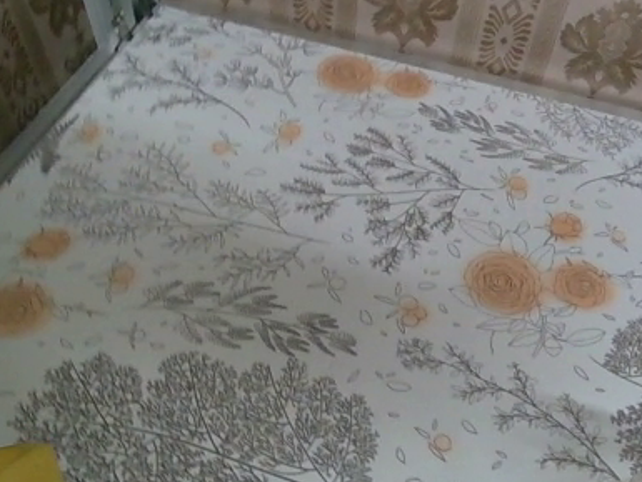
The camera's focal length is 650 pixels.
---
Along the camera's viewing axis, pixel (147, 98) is 41.3 cm out.
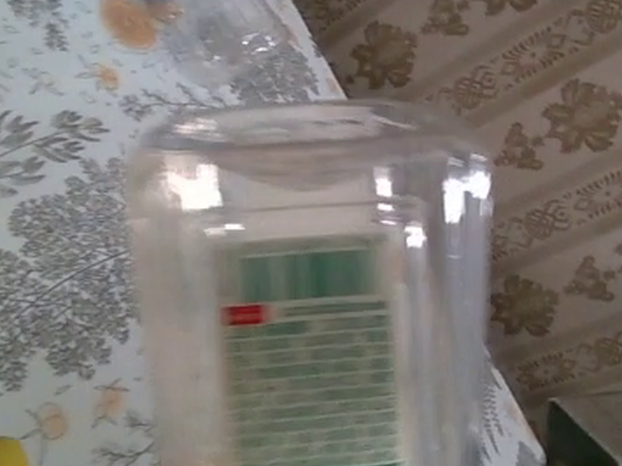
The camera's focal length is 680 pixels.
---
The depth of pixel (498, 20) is 58.7 cm.
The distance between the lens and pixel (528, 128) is 60.2 cm.
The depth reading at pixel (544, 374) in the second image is 66.6 cm.
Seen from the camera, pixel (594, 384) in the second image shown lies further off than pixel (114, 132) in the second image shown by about 26.1 cm.
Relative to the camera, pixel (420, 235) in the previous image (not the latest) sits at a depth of 35.0 cm.
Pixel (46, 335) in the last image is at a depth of 30.3 cm.
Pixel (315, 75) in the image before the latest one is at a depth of 42.9 cm.
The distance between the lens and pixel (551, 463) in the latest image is 18.7 cm.
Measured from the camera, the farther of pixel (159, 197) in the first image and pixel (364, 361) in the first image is pixel (159, 197) in the first image.
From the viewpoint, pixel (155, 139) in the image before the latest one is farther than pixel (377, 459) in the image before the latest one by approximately 11.5 cm.
